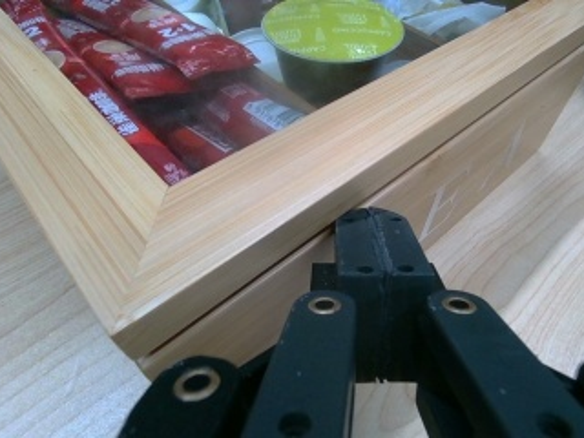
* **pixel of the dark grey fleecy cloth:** Not found.
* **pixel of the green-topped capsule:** (333, 30)
